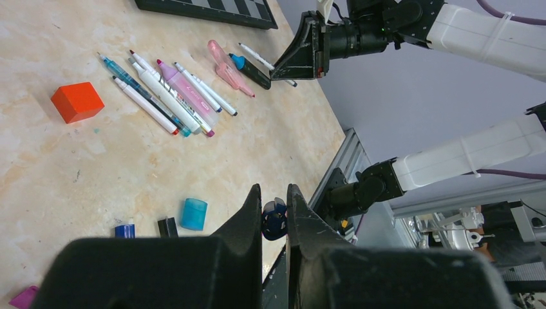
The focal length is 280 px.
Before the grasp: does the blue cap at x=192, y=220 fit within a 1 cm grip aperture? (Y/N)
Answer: N
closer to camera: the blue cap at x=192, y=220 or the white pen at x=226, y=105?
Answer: the blue cap
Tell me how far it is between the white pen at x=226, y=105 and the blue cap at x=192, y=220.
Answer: about 17.6 cm
